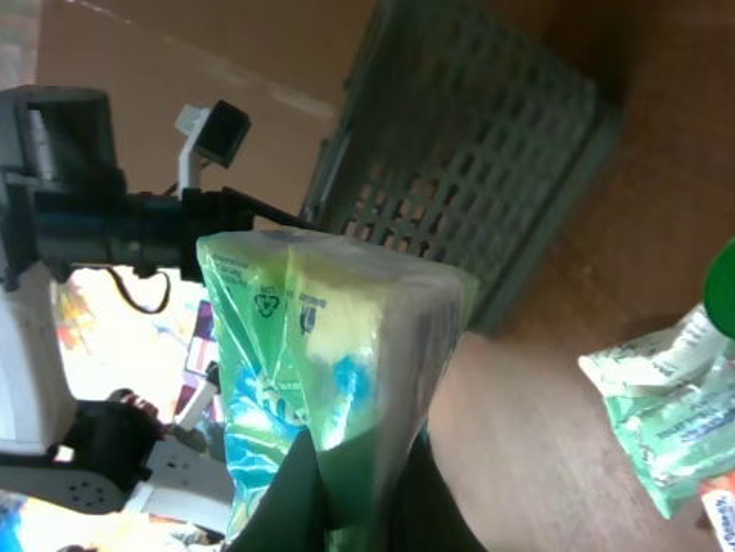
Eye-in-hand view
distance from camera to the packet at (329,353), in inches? It's 2.9 in away.
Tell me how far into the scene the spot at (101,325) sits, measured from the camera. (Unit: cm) About 266.6 cm.
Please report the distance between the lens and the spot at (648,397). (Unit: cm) The spot at (648,397) sits about 33.8 cm away.
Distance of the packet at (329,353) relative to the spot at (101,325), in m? approx 2.981 m
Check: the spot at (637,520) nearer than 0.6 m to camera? yes
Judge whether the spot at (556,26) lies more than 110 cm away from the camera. no
